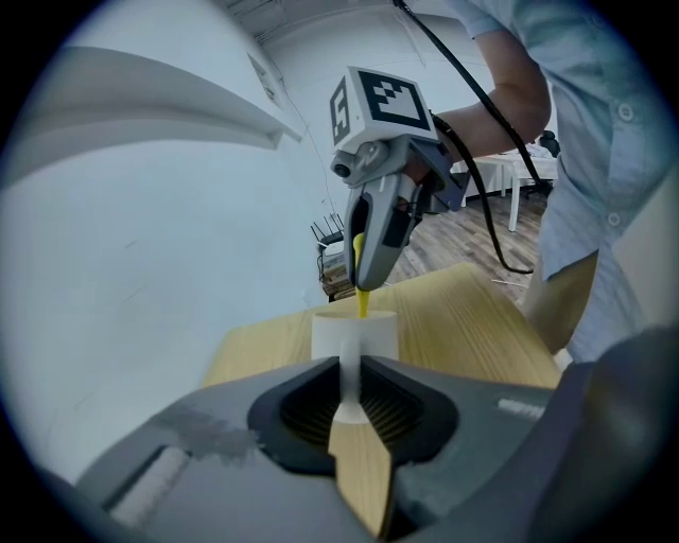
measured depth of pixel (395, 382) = 65 millimetres
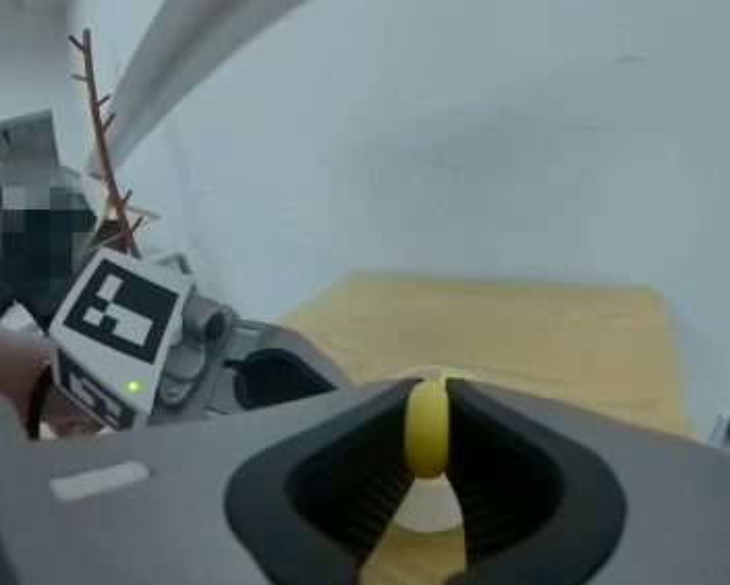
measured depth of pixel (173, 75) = 887 millimetres
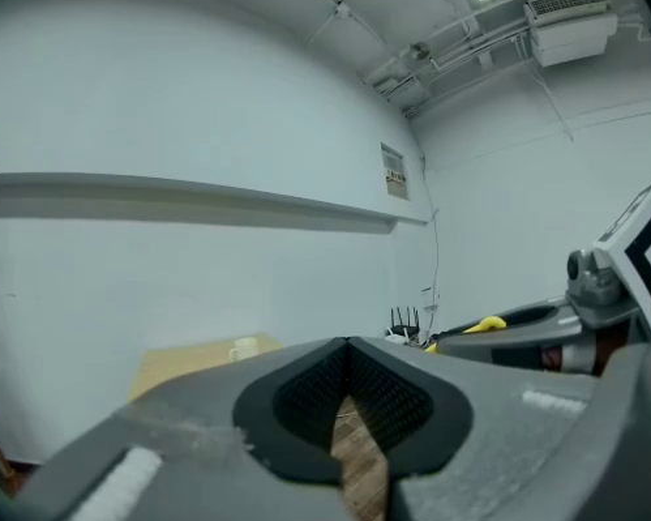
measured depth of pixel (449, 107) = 1596 millimetres
